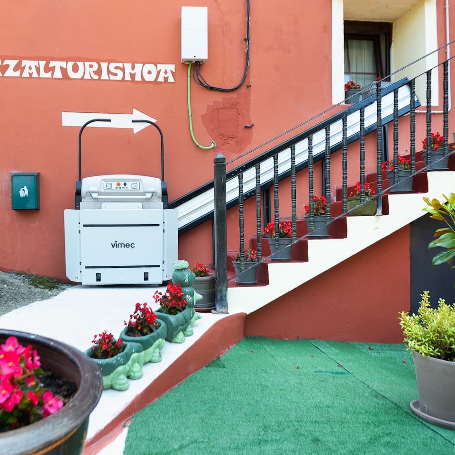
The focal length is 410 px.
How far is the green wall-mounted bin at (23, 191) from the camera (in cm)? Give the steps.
Edges: (25, 172), (25, 210)
Real span ≈ 33.6 cm
Span in pixels = 210 - 172 = 38 px
Depth = focal length × real span / span in pixels = 410 × 33.6 / 38 = 362.5 cm
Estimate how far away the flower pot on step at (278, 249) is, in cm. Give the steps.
Edges: (267, 242), (292, 242)
Real span ≈ 17.6 cm
Span in pixels = 292 - 267 = 25 px
Depth = focal length × real span / span in pixels = 410 × 17.6 / 25 = 288.6 cm
